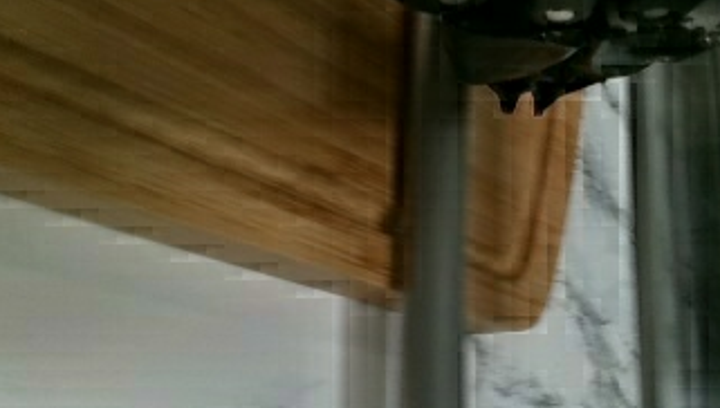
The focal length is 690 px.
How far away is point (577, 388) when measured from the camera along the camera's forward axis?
26.2 cm

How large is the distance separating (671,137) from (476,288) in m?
0.170

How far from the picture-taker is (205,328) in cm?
17.0

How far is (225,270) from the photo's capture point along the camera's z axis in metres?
0.176

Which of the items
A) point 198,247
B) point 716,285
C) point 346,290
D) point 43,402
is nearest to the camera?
point 43,402

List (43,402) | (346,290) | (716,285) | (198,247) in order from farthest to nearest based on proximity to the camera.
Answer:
(716,285) > (346,290) > (198,247) > (43,402)

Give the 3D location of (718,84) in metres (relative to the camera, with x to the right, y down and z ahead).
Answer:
(0.169, -0.057, 0.318)

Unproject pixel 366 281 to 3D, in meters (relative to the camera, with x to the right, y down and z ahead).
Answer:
(0.002, 0.020, 0.180)

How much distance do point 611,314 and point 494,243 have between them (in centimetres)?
10.3

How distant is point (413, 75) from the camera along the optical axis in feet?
0.646

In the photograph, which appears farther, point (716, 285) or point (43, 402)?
point (716, 285)

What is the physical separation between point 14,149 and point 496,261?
0.445 ft

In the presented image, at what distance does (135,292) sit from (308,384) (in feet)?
0.173

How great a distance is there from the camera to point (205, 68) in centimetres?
16.2

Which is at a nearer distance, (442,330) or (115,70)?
(115,70)

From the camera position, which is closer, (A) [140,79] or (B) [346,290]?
(A) [140,79]

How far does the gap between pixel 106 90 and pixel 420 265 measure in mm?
85

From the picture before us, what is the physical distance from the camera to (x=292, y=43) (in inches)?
7.04

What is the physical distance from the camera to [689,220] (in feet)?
1.014

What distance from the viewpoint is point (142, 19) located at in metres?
0.154

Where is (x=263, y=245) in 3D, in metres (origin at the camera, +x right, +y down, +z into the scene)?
(-0.022, 0.010, 0.163)

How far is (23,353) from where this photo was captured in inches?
5.72

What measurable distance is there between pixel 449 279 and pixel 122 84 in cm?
9.0
